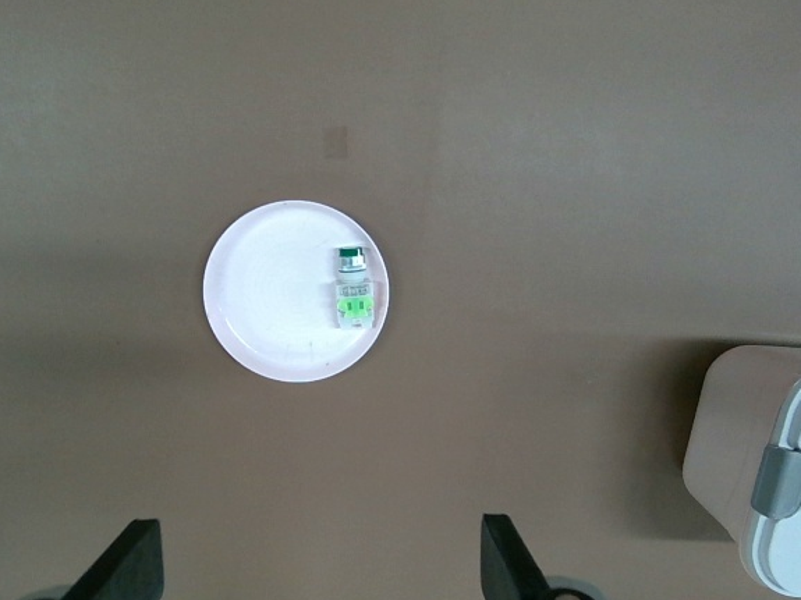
left/right distance from the fingertips to the plate at pixel [269, 276]
=> 3.2 inches left
If the end effector travels 7 inches straight along where it's pointed, does it stop short of the plate at pixel [269, 276]? (Y/N)
=> Y
Relative to the claw's center line in the wrist camera, how far up or down is the plate at pixel [269, 276]?
=> 3.0 inches up
